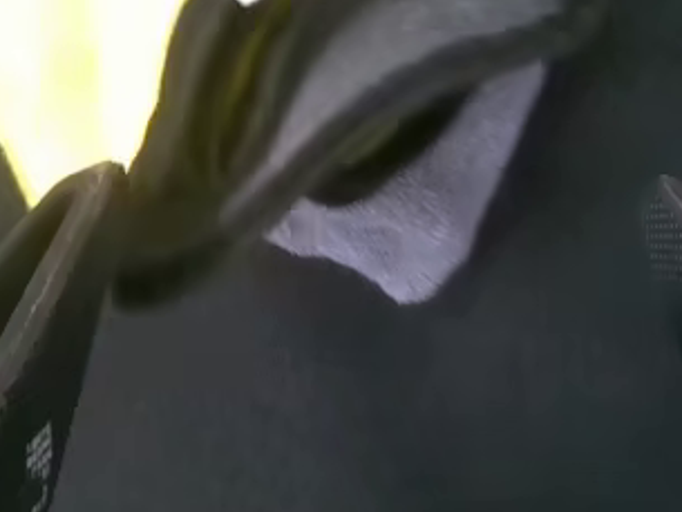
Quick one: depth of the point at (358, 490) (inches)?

10.4 inches

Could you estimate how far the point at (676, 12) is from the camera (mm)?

228 millimeters

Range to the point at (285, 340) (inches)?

10.0 inches

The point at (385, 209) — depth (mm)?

192 millimeters

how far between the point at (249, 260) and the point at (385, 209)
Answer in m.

0.075 meters

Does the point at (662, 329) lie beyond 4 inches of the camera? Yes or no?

yes

